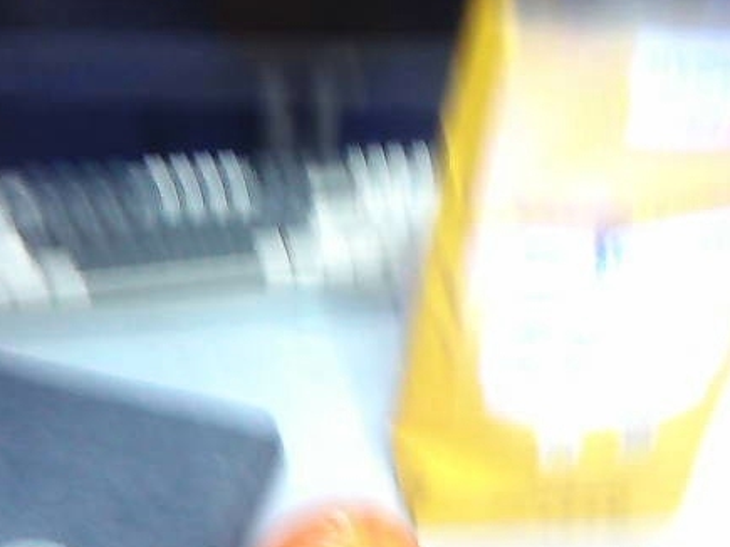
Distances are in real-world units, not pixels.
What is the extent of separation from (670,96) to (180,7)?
0.34 meters

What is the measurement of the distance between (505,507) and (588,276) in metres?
0.15

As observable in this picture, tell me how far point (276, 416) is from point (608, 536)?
0.20 meters

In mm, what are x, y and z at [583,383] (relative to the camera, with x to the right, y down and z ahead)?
(95, 48, 329)

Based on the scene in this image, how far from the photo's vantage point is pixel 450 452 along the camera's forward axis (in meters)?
0.37

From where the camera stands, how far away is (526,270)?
29.7cm

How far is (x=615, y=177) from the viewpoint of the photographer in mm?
274

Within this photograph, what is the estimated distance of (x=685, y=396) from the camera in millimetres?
352

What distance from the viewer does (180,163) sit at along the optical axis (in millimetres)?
696

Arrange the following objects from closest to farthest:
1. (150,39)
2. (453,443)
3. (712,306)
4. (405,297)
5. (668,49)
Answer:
(668,49) → (712,306) → (453,443) → (150,39) → (405,297)

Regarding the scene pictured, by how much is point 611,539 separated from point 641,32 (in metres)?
0.28

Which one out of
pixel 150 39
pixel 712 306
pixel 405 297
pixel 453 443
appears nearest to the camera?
pixel 712 306

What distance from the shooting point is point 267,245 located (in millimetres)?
591

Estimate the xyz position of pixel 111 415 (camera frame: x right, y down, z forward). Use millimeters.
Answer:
(-139, 78, 430)

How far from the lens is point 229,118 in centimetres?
68.7

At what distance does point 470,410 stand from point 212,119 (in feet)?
1.42

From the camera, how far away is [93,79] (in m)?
0.50

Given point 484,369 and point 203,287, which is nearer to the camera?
point 484,369

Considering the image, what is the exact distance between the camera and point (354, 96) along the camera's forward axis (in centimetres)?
69.6

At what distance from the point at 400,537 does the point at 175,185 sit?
15.83 inches

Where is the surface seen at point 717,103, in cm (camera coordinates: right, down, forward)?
(12.4, -6.0, 26.2)

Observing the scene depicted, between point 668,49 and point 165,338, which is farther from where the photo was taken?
point 165,338
